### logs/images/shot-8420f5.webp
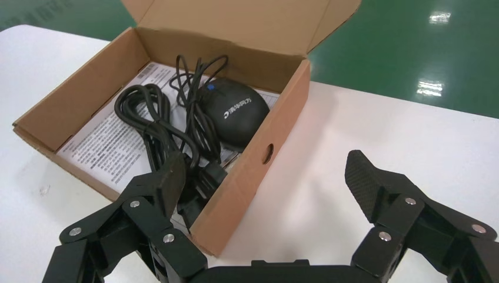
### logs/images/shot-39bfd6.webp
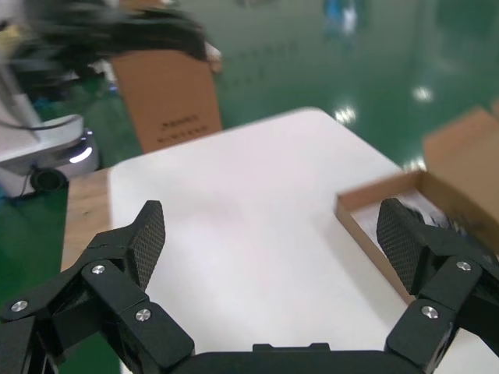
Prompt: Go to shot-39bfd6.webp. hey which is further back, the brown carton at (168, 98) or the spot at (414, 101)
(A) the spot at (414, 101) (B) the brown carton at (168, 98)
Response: (A) the spot at (414, 101)

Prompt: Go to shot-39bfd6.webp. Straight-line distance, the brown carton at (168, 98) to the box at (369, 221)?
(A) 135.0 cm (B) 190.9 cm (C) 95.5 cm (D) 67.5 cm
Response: (A) 135.0 cm

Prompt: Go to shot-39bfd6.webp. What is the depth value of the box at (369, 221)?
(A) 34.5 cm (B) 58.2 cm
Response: (B) 58.2 cm

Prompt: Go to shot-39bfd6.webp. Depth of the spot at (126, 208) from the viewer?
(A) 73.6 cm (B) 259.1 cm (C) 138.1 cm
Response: (A) 73.6 cm

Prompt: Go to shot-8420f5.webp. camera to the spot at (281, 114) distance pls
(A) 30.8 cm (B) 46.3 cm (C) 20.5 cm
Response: (C) 20.5 cm

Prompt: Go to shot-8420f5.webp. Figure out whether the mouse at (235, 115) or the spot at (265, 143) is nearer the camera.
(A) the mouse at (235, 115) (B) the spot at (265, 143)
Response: (B) the spot at (265, 143)

